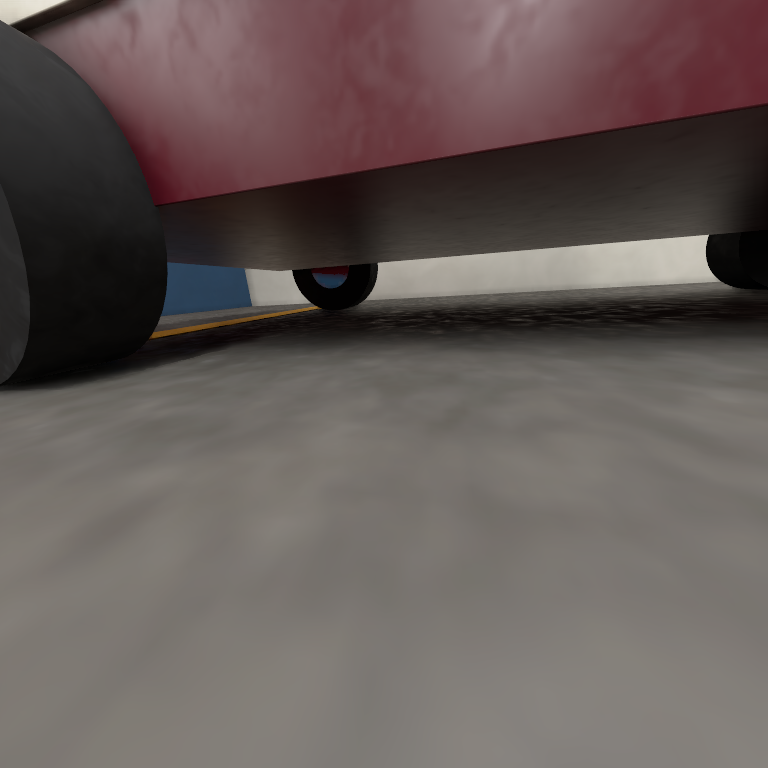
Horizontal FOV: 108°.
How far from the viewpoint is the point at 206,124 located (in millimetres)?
328

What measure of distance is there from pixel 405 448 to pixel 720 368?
1.137ft

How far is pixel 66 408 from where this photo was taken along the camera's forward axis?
27.9 cm

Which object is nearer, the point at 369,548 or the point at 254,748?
the point at 254,748

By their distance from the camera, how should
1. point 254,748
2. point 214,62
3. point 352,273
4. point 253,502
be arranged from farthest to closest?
point 352,273 → point 214,62 → point 253,502 → point 254,748

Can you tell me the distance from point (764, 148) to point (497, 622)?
0.568 m

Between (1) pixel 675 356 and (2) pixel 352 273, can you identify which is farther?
(2) pixel 352 273

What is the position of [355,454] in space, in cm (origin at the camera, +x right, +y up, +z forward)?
(-1.8, -4.4, 17.0)

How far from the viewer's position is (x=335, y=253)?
0.948m

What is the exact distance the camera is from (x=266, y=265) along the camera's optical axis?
1187 mm

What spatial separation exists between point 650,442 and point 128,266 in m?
0.563

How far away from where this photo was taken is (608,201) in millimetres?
495

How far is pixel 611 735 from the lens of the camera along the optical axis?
0.199 feet

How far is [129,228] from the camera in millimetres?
350

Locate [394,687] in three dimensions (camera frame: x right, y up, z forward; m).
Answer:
(0.003, -0.077, 0.070)

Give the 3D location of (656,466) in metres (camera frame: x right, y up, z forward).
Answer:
(0.142, -0.043, 0.143)

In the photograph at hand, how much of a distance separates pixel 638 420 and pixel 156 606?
273 mm

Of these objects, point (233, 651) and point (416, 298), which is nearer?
point (233, 651)

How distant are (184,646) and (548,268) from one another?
2.807 m

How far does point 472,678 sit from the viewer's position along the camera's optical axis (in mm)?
71

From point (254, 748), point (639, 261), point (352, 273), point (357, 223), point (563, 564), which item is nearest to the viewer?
point (254, 748)

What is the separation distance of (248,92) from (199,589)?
458 millimetres

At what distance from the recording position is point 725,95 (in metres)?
0.230
